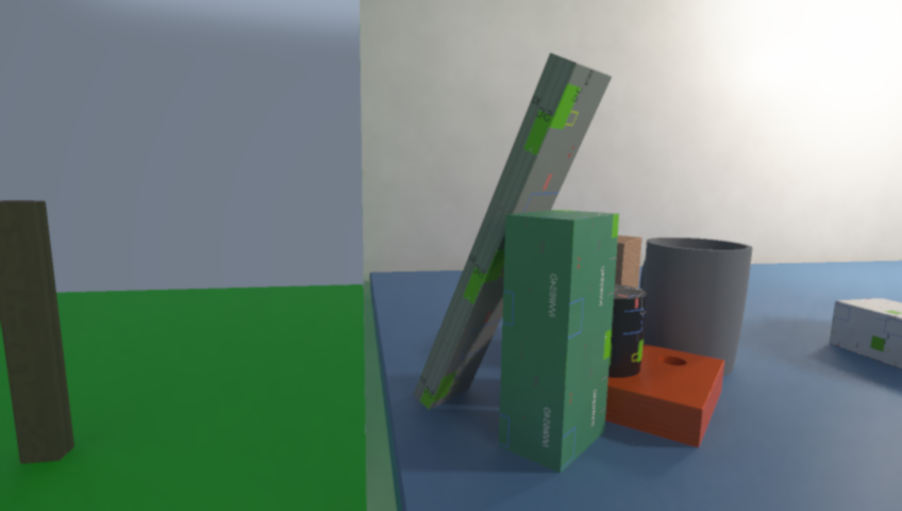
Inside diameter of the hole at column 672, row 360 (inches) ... 0.8
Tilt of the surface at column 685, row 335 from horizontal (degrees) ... 87
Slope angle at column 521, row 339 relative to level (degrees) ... 90
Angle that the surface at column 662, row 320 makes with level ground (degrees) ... 87
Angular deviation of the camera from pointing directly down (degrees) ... 80
